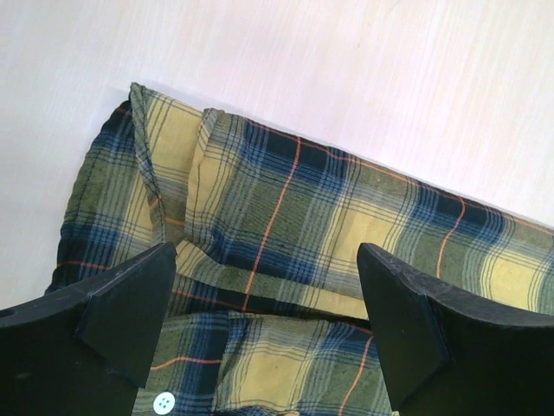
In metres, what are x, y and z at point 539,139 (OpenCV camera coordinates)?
(0.219, -0.061, 0.282)

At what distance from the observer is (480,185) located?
27.5 centimetres

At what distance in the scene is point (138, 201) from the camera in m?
0.215

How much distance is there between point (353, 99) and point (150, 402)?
0.788 feet

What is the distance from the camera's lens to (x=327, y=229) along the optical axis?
236 millimetres

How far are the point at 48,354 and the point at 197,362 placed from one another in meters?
0.156

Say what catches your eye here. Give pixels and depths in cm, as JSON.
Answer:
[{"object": "small white button", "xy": [163, 401], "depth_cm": 20.2}, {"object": "shirt", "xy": [286, 217], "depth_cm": 22.9}]

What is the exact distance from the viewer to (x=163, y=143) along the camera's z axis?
198 mm

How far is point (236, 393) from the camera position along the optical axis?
22.3 centimetres

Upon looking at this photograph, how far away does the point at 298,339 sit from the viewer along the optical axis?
0.232 metres

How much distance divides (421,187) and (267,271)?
0.125 metres

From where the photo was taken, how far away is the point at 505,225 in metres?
0.259

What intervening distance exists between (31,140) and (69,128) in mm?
23

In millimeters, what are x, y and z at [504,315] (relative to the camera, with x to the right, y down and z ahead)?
(45, 21, 67)

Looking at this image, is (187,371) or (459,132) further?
(459,132)

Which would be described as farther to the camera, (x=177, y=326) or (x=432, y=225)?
(x=432, y=225)

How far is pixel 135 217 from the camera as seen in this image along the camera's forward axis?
0.709 feet
